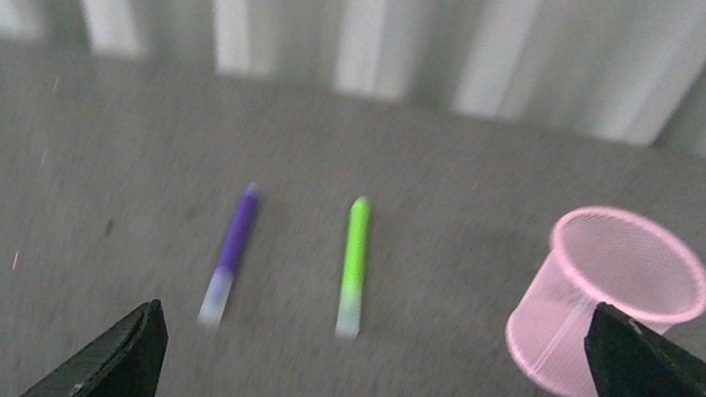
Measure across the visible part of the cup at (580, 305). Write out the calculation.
Real size ≈ 13.2 cm
Edges: (514, 359), (671, 233)
Size in pixels = √((671 − 514)² + (359 − 233)²) = 201 px
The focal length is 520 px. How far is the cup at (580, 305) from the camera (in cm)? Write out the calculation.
Distance from the camera = focal length × real size ÷ size in pixels = 520 × 13.2 ÷ 201 = 34.1 cm
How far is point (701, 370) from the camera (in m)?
0.080
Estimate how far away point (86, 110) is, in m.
0.567
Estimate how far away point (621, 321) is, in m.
0.091
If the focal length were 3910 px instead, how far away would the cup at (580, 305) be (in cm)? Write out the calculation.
Distance from the camera = focal length × real size ÷ size in pixels = 3910 × 13.2 ÷ 201 = 256.8 cm
